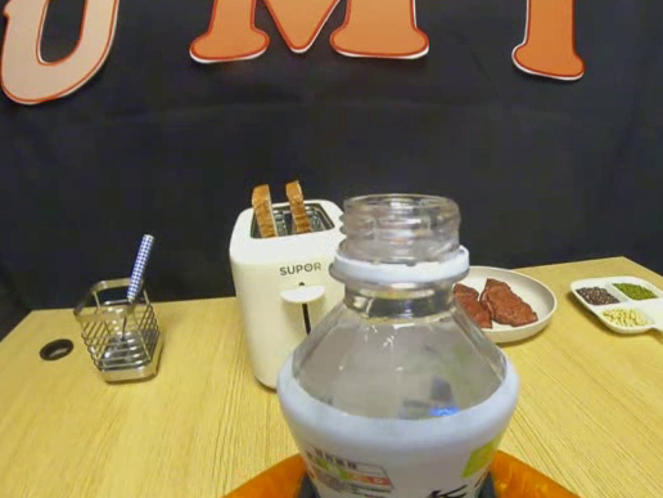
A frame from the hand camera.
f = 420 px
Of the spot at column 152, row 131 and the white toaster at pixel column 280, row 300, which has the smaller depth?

That would be the white toaster at pixel column 280, row 300.

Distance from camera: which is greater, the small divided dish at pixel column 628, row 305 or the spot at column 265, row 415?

Probably the small divided dish at pixel column 628, row 305.

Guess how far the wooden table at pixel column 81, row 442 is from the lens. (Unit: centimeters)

Looks like 31.5 cm.

